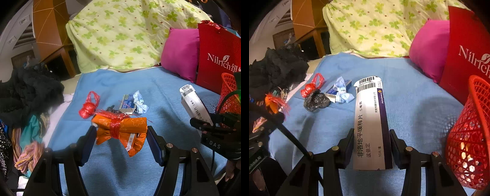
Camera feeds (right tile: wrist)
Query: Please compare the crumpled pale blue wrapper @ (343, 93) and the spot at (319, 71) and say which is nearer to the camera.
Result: crumpled pale blue wrapper @ (343, 93)
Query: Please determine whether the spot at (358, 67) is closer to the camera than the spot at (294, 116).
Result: No
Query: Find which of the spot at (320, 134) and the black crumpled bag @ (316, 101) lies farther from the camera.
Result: black crumpled bag @ (316, 101)
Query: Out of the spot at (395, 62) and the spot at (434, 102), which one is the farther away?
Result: spot at (395, 62)
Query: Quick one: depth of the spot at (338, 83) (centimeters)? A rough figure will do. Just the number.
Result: 25
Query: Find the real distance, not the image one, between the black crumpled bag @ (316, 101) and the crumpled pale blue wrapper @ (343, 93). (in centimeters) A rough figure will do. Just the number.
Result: 10
